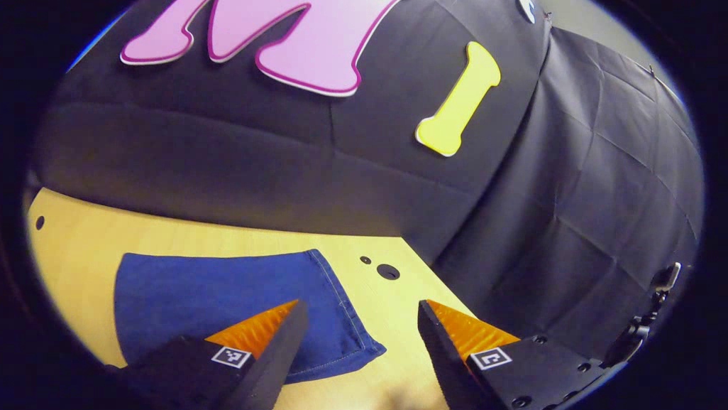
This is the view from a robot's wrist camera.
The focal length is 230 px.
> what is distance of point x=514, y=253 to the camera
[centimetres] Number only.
60.8
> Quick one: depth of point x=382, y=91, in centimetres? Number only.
28.6
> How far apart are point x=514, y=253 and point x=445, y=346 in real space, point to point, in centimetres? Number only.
70.2
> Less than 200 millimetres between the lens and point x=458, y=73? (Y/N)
N.
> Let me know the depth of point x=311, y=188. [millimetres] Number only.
357
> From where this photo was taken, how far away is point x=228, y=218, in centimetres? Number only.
33.2
